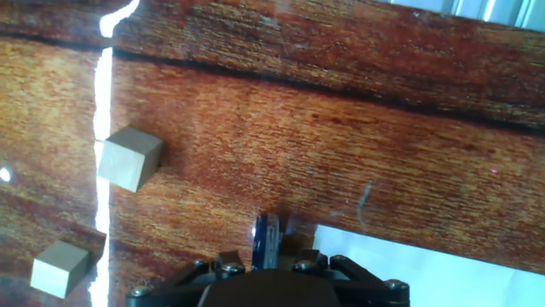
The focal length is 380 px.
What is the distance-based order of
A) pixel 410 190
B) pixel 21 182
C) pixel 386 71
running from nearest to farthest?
1. pixel 386 71
2. pixel 410 190
3. pixel 21 182

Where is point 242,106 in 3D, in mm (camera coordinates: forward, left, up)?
(269, 23, 31)

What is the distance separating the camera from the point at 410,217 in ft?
0.921

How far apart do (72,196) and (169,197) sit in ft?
0.268

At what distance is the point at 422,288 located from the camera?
11.77 inches

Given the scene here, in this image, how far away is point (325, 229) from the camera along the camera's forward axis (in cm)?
29.4

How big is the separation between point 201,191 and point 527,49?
9.37 inches

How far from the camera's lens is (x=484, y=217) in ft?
0.897

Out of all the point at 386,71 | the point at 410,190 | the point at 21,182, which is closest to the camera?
the point at 386,71

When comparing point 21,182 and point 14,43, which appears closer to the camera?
point 14,43

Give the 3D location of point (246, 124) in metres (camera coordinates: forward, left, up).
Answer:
(0.274, 0.020, 0.018)

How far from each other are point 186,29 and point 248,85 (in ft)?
0.178

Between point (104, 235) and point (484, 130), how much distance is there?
0.986 feet

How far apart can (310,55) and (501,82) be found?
120mm

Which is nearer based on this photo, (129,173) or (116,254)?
(129,173)

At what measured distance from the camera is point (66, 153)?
301 millimetres

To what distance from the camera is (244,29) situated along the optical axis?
0.251 meters

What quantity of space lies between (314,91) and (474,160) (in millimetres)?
117

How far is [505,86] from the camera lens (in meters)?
0.242

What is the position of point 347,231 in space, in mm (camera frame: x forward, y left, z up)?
(292, -55, -62)

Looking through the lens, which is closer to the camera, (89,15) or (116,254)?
(89,15)

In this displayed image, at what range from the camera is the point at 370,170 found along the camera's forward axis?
0.894 feet

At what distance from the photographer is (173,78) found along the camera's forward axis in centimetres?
26.9
